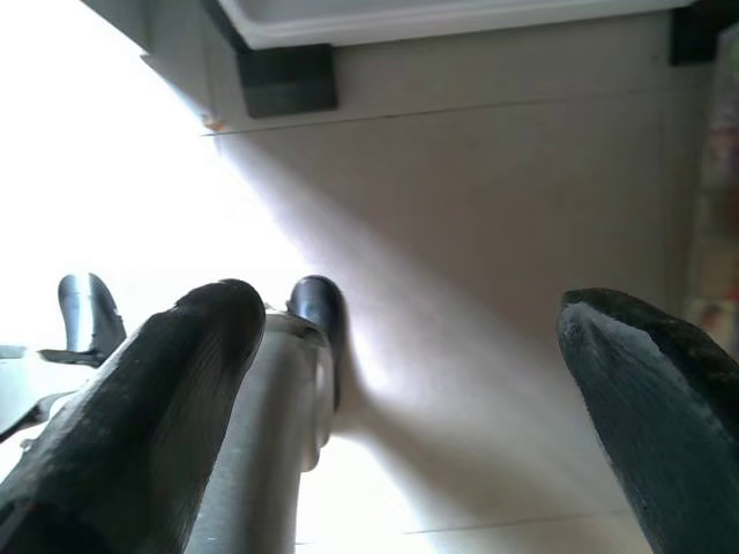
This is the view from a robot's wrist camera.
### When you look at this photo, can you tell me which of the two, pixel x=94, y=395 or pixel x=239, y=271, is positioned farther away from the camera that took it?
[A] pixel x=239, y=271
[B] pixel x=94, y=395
A

